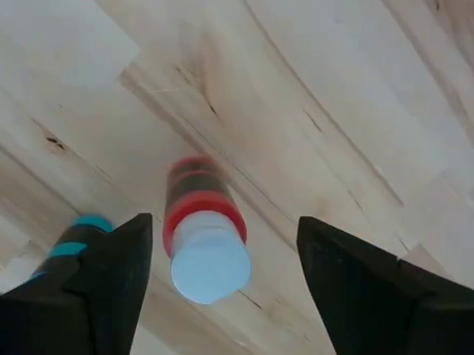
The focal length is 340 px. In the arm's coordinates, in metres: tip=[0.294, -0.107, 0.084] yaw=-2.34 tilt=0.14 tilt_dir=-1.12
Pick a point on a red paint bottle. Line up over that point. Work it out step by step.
Red paint bottle: pixel (203, 237)
Where the gripper would land: (223, 215)
Gap right in the image ~ -0.008 m
Gap up in the image ~ -0.002 m
Image right, in the arm's axes = (cos(yaw), sin(yaw)) = (cos(-2.34), sin(-2.34)) = (-0.696, -0.718)
Image up, in the arm's axes = (-sin(yaw), cos(yaw)) = (0.718, -0.696)
Move = gap right * image right + gap up * image up = -0.008 * (-0.696, -0.718) + (-0.002) * (0.718, -0.696) = (0.004, 0.007) m
Goal = tip + move = (0.294, -0.107) + (0.004, 0.007) = (0.298, -0.100) m
Distance to move = sqrt(0.004**2 + 0.007**2) = 0.008 m
Lined up before moving (within 0.02 m)? 0.008 < 0.02, so yes
